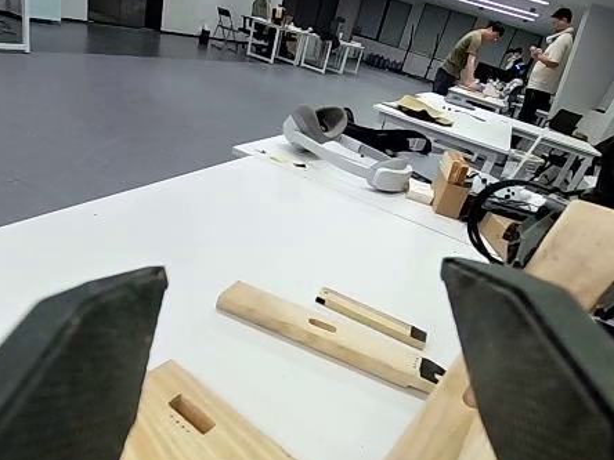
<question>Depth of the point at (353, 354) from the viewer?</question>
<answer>approx. 15.6 inches</answer>
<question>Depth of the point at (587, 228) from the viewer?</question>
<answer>approx. 9.0 inches</answer>
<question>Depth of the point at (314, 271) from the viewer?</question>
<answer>approx. 21.7 inches</answer>
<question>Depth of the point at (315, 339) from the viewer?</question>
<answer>approx. 15.8 inches</answer>
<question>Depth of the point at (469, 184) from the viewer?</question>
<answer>approx. 36.3 inches</answer>
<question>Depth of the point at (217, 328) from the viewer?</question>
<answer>approx. 15.7 inches</answer>
